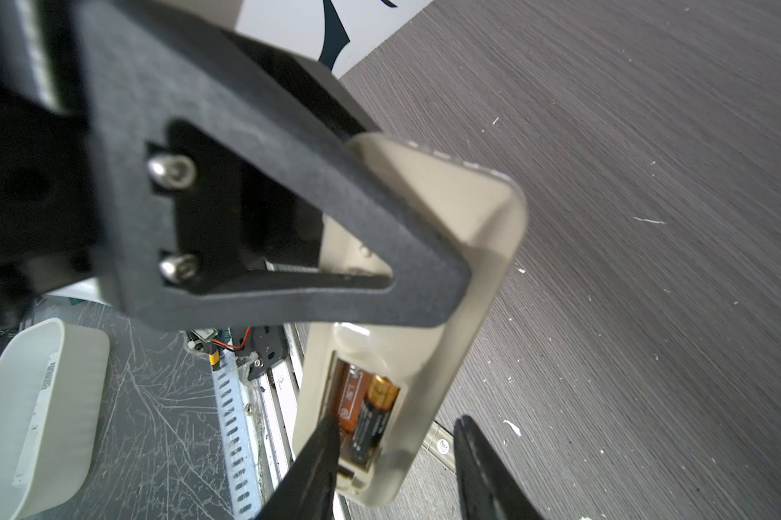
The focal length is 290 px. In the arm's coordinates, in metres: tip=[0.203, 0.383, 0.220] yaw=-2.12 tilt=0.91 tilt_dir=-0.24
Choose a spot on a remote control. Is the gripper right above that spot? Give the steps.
Remote control: at (482, 208)
Spot straight below the gripper: (394, 430)
Error right in the image ≈ 0.037 m
Error up in the image ≈ 0.045 m
Image right, in the arm's axes = (cos(yaw), sin(yaw)) = (cos(-2.12), sin(-2.12)) = (-0.522, -0.853)
Image up, in the arm's axes = (-sin(yaw), cos(yaw)) = (0.853, -0.522)
Move = error right × image right + error up × image up = 0.037 × (-0.522, -0.853) + 0.045 × (0.853, -0.522) = (0.019, -0.055) m
Goal = tip + move = (0.203, 0.383) + (0.019, -0.055) = (0.222, 0.328) m
Distance to move = √(0.019² + (-0.055)²) = 0.058 m
Lined up (within 0.02 m)? 0.058 ≥ 0.02, so no
